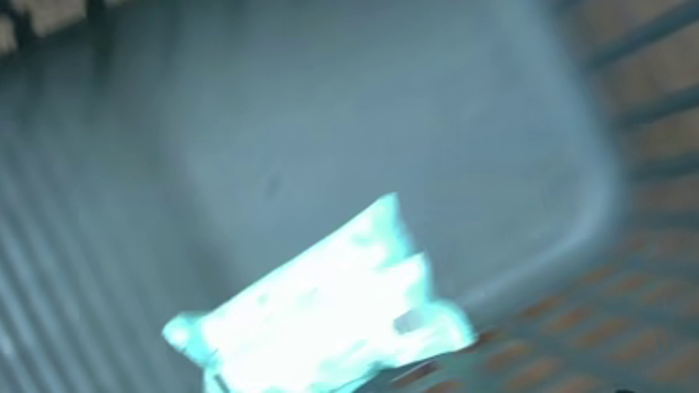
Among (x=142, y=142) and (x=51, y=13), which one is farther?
(x=142, y=142)

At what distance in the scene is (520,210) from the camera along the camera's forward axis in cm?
32.8

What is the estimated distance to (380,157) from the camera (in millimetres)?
315

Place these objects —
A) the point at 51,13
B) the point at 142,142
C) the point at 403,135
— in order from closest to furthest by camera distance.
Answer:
the point at 51,13
the point at 142,142
the point at 403,135

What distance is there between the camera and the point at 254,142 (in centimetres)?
30.4

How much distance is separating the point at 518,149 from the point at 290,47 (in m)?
0.137

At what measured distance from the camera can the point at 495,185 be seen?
12.85 inches

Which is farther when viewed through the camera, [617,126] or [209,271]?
[617,126]

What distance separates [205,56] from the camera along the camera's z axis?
0.301m

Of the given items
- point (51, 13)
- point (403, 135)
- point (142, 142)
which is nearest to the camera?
point (51, 13)

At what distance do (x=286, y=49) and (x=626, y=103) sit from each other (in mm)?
178

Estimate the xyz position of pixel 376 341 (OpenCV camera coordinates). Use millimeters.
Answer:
(13, 70, 280)

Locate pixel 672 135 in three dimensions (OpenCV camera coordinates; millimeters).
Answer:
(158, -30, 298)

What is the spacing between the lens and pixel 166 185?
295mm

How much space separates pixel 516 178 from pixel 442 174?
42 millimetres

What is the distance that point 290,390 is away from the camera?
269mm

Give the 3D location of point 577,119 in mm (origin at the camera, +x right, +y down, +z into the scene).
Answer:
(126, -43, 335)

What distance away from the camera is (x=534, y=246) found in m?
0.327

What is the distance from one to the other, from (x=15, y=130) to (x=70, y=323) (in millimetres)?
102

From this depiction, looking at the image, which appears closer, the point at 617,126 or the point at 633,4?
the point at 633,4

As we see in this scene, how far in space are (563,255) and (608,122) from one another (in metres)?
0.076

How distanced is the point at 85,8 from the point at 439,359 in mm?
243

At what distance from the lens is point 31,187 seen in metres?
0.284
